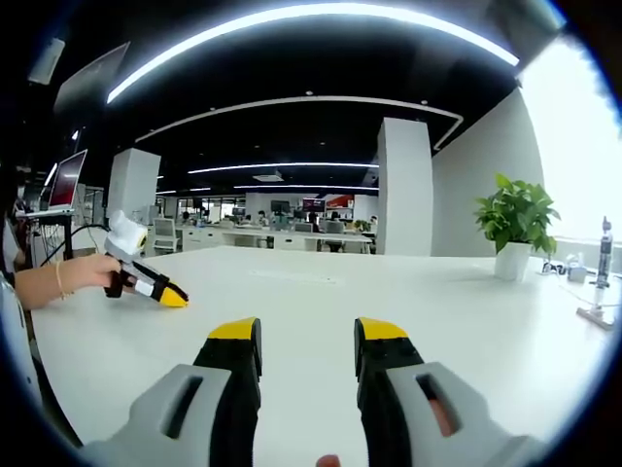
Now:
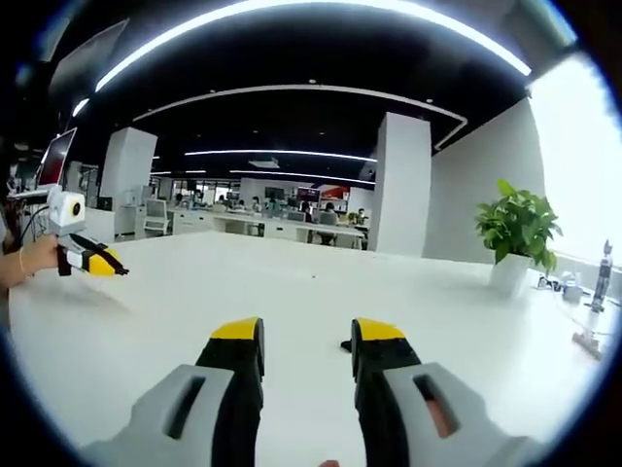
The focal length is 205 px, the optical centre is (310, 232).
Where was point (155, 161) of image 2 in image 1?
[159, 181]
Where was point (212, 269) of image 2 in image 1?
[232, 278]
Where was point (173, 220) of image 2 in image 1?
[182, 238]
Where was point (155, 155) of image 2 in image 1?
[160, 174]
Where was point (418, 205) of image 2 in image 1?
[422, 207]
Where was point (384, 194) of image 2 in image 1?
[388, 198]
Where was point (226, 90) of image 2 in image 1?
[226, 107]
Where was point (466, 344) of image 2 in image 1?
[471, 325]
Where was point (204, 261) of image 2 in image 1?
[224, 272]
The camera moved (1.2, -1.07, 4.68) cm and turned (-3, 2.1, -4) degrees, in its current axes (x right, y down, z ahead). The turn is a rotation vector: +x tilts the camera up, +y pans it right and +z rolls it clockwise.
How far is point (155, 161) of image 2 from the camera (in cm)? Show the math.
Match in image 1: (159, 181)
Lens distortion: too large to triangulate
Depth: about 434.7 cm
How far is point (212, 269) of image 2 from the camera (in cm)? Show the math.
Match in image 1: (232, 278)
Lens distortion: too large to triangulate
Depth: about 48.6 cm
